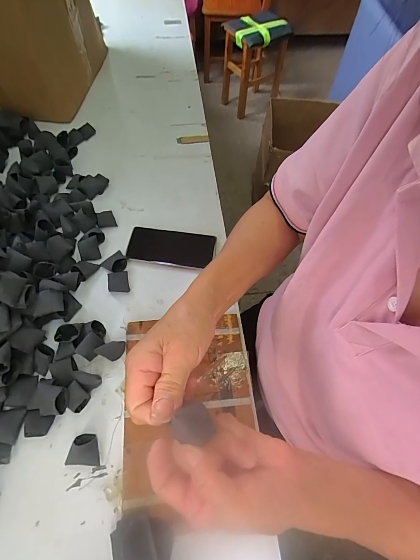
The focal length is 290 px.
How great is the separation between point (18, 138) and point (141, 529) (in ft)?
2.546

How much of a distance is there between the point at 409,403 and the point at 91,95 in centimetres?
91.5

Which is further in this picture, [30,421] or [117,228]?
[117,228]

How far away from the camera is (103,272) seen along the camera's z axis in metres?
0.524

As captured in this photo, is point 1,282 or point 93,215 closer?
point 1,282

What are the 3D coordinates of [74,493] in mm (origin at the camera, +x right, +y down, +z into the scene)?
(-173, 272, 373)

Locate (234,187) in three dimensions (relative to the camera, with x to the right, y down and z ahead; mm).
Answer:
(154, -577, 1826)

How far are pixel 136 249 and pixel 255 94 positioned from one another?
2.092 metres

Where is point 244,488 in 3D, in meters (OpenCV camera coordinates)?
(0.023, 0.140, 0.196)

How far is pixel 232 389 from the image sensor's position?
0.429 meters

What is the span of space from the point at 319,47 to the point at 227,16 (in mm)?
698

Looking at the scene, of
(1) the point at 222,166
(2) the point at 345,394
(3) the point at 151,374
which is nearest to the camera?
(3) the point at 151,374

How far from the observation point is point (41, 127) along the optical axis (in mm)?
677

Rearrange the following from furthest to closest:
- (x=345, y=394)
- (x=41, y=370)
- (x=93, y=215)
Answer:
(x=93, y=215), (x=41, y=370), (x=345, y=394)

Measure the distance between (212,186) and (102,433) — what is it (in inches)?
19.63

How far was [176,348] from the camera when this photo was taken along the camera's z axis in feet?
0.736

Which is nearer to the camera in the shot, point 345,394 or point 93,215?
point 345,394

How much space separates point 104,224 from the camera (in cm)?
57.1

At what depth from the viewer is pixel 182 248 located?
0.549 metres

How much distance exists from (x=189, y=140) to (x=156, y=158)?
10.7 cm

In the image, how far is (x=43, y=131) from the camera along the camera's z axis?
0.673 meters

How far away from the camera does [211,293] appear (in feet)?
0.907

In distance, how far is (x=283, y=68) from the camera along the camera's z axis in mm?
1965
